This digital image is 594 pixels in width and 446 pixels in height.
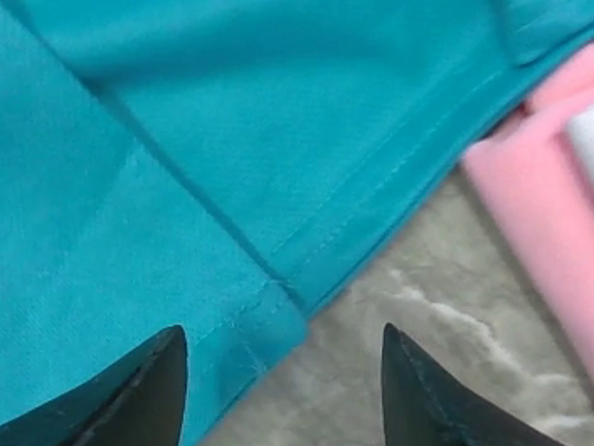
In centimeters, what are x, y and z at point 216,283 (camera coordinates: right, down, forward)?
(-2.2, 1.7, 17.9)

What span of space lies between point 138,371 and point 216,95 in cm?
8.2

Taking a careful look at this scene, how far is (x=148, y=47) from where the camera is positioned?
0.545 feet

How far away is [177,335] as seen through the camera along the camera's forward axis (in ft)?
0.458

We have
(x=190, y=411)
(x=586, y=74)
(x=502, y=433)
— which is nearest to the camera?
(x=502, y=433)

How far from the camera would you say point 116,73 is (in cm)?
16.7

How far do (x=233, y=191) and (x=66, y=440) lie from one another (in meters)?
0.100

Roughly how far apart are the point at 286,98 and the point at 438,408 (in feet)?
0.327

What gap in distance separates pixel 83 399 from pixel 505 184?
11.4cm

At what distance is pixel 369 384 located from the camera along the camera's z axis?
195 millimetres

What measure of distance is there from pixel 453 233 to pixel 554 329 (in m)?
0.045

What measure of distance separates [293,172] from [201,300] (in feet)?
0.140

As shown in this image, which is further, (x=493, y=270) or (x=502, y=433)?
(x=493, y=270)

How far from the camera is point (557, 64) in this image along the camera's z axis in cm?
16.3

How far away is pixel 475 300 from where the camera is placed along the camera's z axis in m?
0.192

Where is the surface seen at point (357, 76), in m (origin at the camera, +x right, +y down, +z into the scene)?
(0.016, -0.037, 0.172)

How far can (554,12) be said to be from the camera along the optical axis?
0.160m

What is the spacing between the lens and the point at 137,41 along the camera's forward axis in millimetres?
165

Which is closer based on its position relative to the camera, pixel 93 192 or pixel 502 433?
pixel 502 433

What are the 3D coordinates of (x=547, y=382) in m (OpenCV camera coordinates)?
(0.077, 0.049, 0.200)

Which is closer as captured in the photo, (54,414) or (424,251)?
(54,414)

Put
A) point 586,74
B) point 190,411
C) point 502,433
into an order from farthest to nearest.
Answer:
1. point 190,411
2. point 586,74
3. point 502,433

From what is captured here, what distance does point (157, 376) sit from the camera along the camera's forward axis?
0.119m
